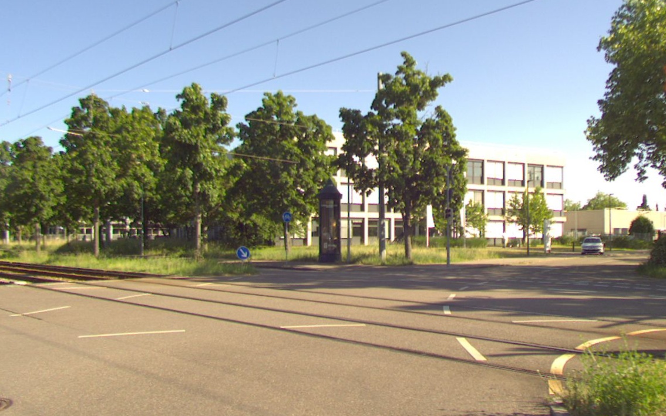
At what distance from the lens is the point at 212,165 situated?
85.6 feet

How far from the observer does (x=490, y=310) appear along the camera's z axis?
12.0m

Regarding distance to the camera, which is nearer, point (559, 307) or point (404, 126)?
point (559, 307)

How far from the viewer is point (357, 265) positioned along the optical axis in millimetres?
35823

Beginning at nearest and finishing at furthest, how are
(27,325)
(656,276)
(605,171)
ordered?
(27,325) < (656,276) < (605,171)

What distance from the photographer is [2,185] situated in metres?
51.4

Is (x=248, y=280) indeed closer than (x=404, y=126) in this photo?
Yes

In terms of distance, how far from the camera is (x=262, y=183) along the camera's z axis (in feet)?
145

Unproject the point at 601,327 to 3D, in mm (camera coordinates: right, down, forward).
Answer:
(4307, 1864, 8987)

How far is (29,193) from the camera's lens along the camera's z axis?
42.5m

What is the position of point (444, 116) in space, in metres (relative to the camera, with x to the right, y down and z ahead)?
(6.86, -5.42, 35.34)

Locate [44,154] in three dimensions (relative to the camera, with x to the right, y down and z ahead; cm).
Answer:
(-2061, -376, 4466)

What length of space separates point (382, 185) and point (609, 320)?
2659cm

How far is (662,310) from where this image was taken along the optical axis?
38.5 ft

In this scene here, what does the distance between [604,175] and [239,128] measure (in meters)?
26.6

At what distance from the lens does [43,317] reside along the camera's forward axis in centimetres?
1176

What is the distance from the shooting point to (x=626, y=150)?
27.9 meters

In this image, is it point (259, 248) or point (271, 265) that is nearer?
point (271, 265)

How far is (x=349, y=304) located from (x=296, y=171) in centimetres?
3562

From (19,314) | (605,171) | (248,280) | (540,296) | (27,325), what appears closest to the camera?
(27,325)

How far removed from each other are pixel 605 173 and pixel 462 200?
812 centimetres

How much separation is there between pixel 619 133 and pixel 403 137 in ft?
37.4

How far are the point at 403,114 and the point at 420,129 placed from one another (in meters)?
4.02
